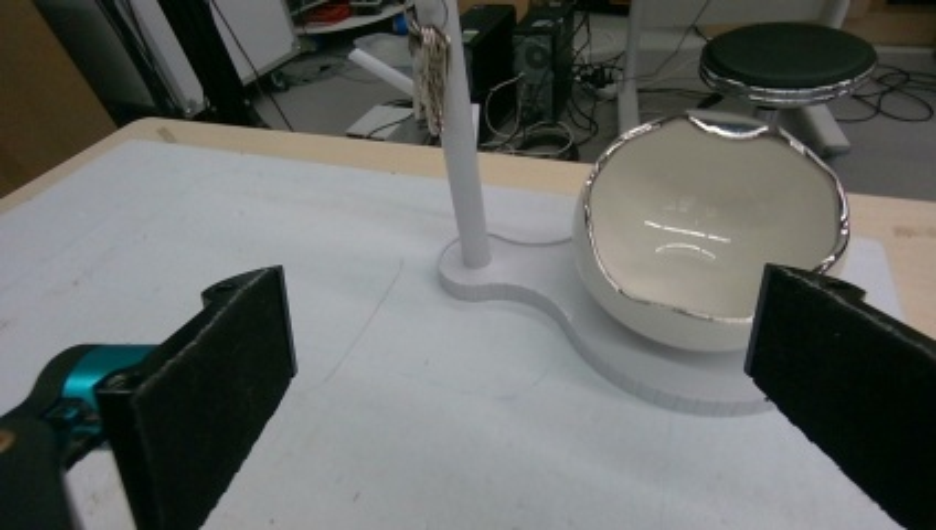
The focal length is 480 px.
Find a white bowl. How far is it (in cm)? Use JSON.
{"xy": [707, 237], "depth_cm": 30.5}
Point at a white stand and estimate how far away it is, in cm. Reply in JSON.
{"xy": [661, 383], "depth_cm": 26.5}
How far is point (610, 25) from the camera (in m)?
2.265
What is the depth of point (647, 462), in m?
0.248
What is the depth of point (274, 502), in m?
0.256
